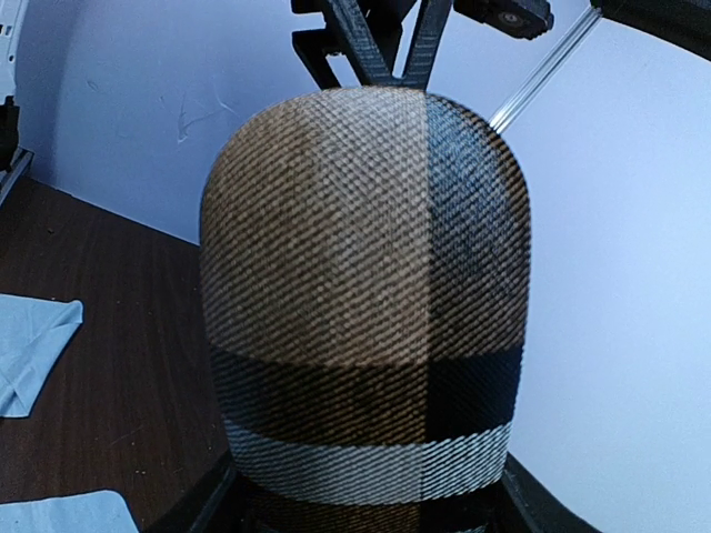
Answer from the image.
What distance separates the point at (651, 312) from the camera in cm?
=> 47.6 cm
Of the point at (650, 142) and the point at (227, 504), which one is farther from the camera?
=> the point at (650, 142)
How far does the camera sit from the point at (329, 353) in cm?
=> 5.7 cm
